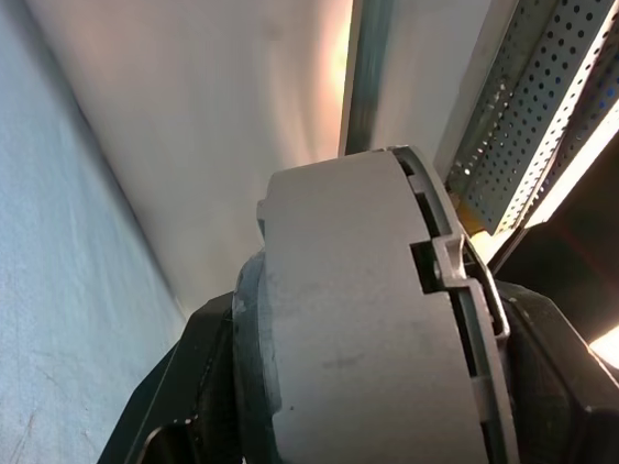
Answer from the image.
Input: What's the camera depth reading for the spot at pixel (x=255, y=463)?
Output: 7.4 centimeters
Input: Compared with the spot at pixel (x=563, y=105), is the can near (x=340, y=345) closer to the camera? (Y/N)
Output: Y
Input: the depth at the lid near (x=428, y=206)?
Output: 7.9 centimeters
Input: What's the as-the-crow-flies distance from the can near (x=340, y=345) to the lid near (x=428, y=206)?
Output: 3.0 centimeters
